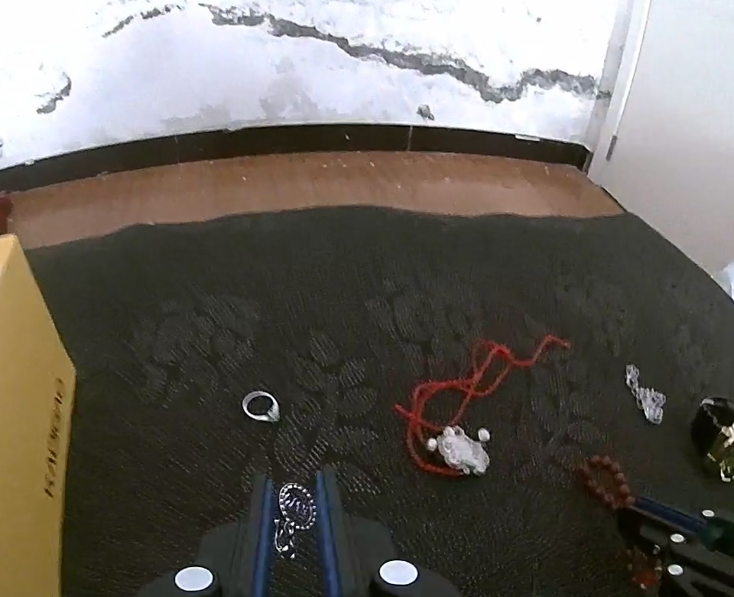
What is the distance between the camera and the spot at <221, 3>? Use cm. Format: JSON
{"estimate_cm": 114.7}
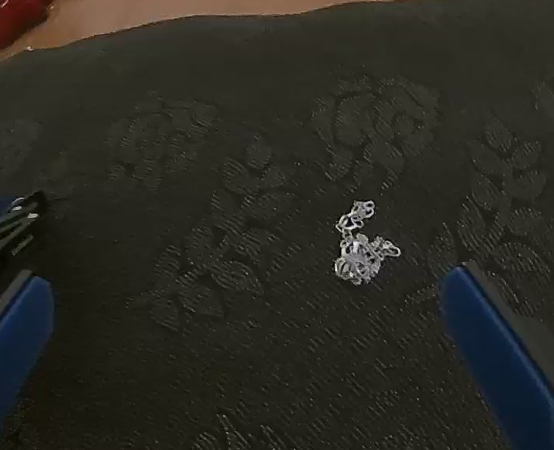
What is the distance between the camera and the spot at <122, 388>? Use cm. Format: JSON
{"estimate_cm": 25.7}
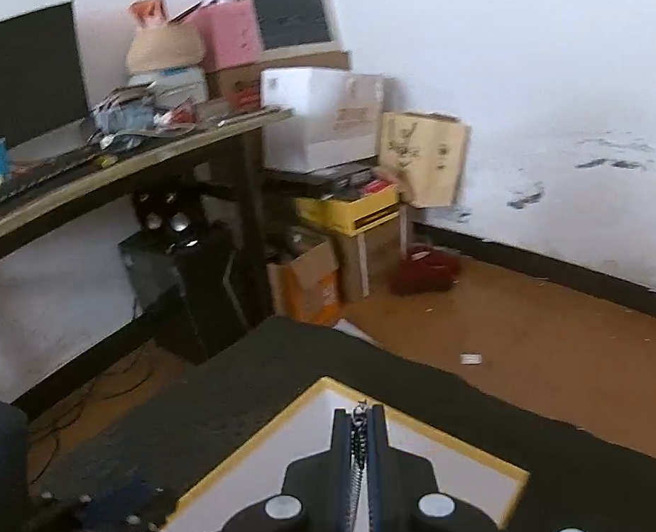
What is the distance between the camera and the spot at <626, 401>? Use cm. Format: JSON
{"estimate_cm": 99.5}
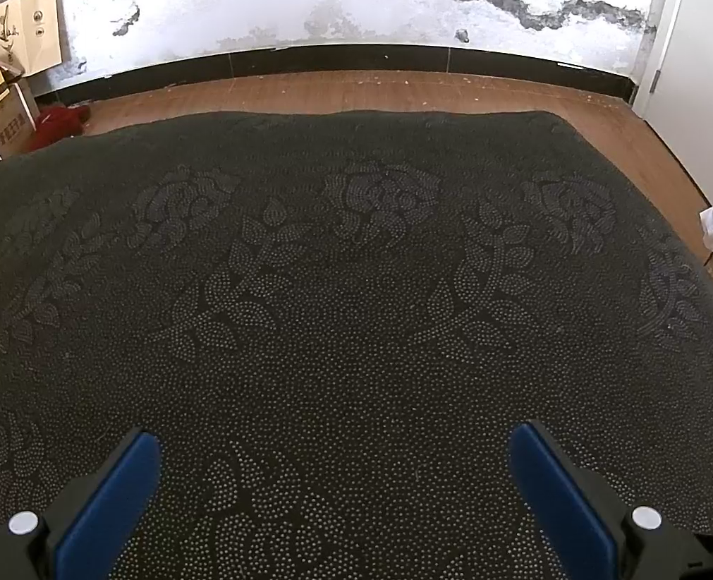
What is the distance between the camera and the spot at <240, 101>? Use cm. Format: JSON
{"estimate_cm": 133.0}
